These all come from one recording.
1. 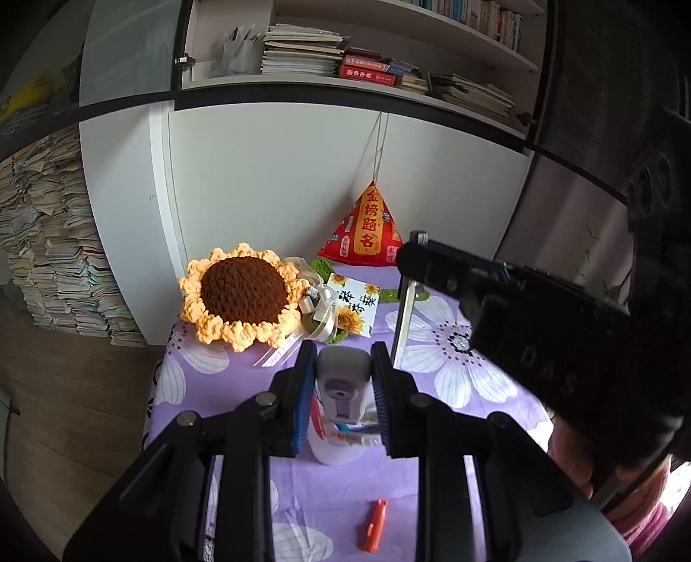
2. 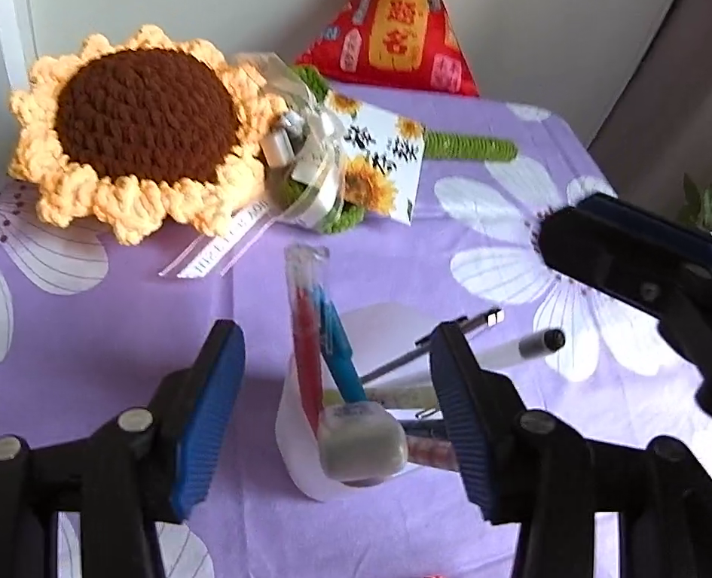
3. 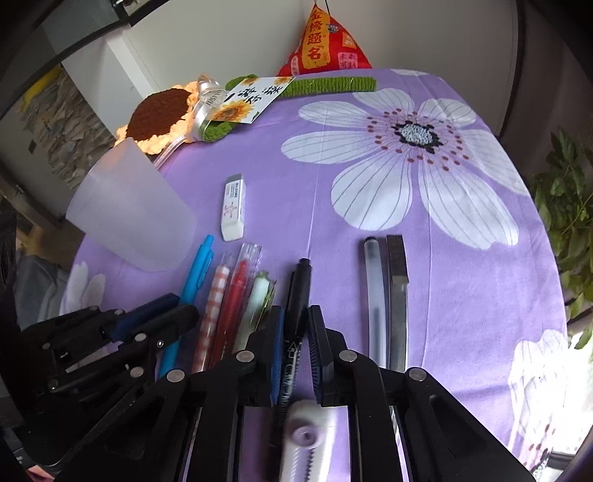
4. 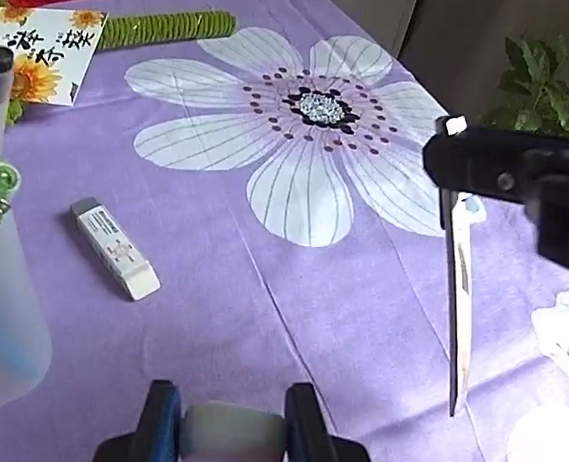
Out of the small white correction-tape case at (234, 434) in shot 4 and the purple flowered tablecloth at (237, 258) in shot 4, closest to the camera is the small white correction-tape case.
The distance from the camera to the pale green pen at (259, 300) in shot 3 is 13.4 centimetres.
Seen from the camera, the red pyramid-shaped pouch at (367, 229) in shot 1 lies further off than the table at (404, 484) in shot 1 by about 35.2 centimetres.
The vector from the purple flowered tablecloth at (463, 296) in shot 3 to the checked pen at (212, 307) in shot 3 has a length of 15.8 centimetres.
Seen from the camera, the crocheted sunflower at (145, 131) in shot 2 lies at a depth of 25.0 centimetres.
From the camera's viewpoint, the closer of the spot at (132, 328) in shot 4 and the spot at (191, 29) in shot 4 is the spot at (132, 328) in shot 4.
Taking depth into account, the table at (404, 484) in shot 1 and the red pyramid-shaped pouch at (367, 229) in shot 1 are 50.0 centimetres apart.
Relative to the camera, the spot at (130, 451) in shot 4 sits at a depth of 8.9 centimetres.
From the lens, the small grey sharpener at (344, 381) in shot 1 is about 10.6 centimetres away.
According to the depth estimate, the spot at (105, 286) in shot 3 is 19.0 centimetres from the camera.
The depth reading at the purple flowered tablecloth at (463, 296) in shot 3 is 10.9 centimetres.
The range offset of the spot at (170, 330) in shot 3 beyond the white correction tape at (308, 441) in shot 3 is 3.5 centimetres.
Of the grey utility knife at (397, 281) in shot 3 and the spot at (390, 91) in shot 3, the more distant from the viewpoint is the spot at (390, 91) in shot 3.
